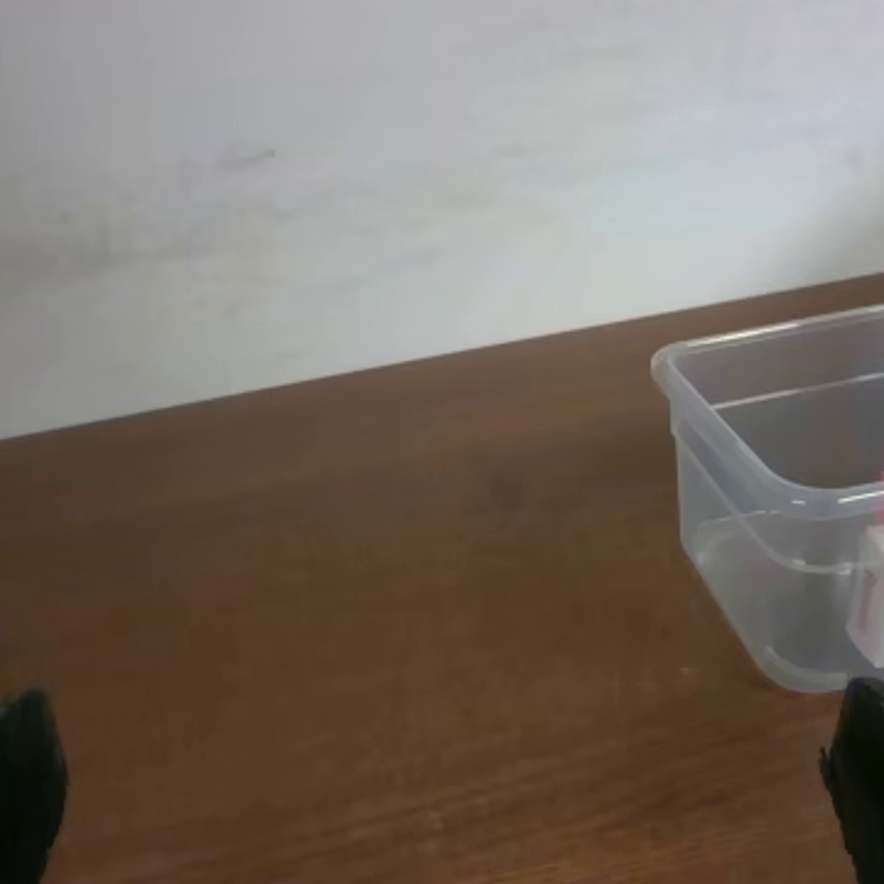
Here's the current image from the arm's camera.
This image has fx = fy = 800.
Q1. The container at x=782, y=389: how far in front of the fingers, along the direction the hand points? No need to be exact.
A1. 0.27 metres

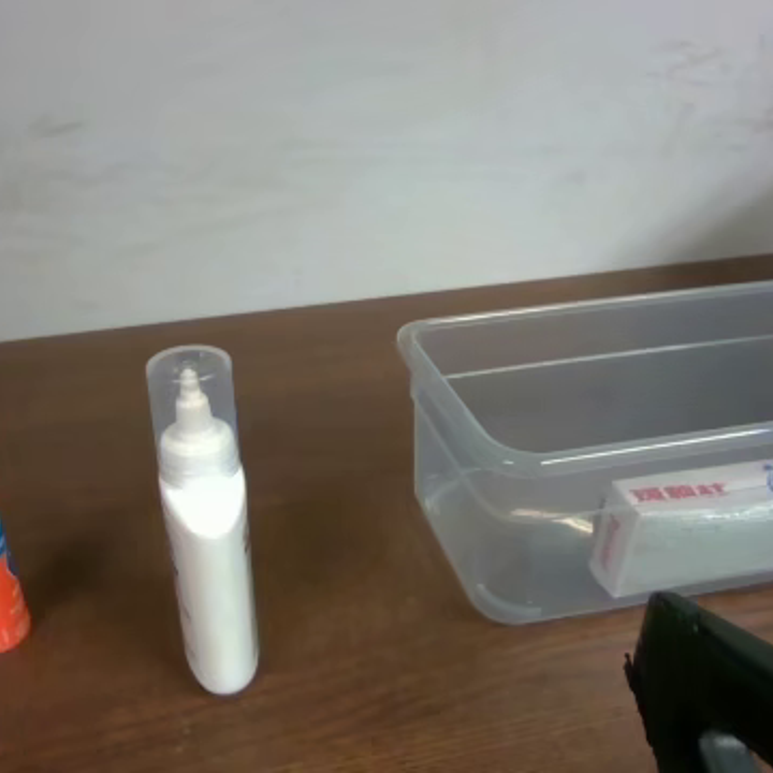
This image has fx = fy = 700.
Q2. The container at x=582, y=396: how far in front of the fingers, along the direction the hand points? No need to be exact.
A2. 0.29 metres

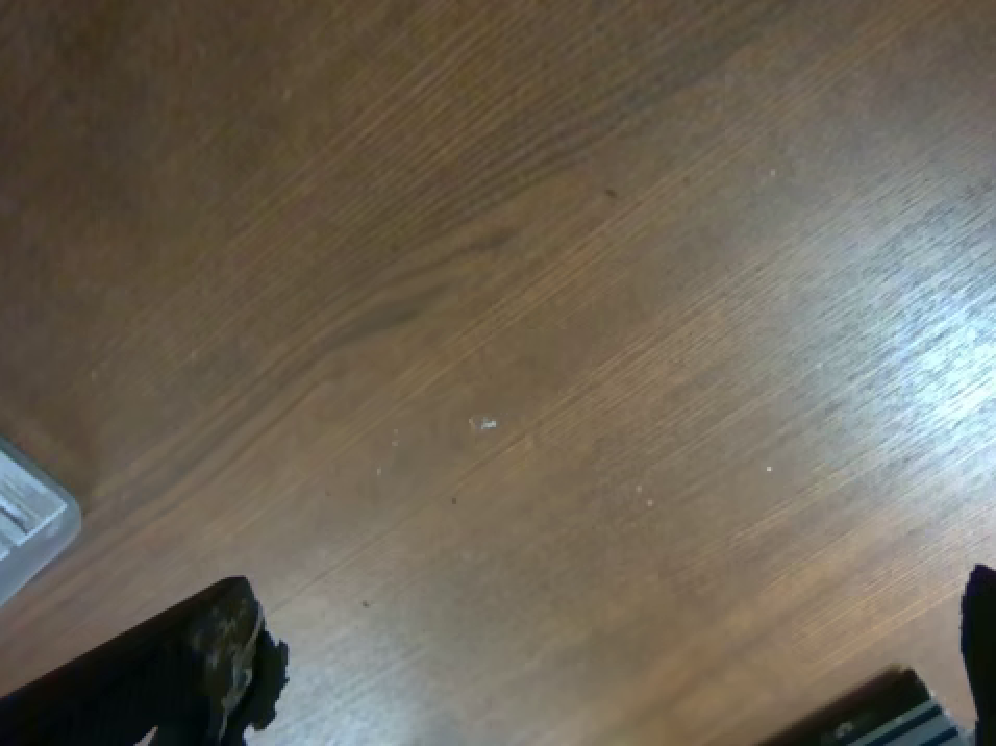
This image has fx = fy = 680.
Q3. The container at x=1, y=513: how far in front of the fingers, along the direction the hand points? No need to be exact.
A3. 0.16 metres

